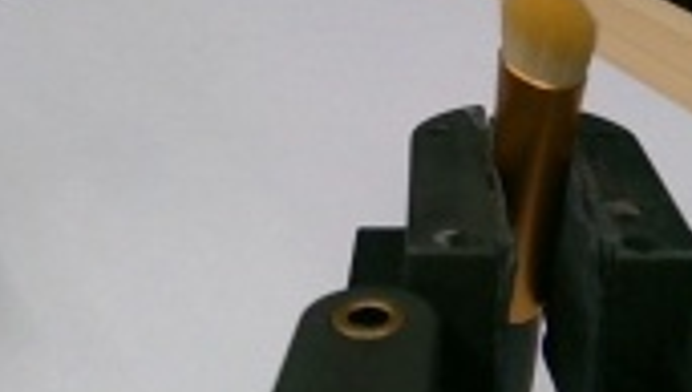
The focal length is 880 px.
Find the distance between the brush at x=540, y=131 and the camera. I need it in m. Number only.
0.086
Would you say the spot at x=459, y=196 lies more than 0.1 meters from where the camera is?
No
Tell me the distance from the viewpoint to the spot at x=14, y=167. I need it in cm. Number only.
44.2
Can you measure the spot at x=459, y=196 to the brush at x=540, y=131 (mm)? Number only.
12
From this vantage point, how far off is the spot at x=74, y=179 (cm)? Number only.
43.1
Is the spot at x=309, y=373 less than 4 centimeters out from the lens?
No
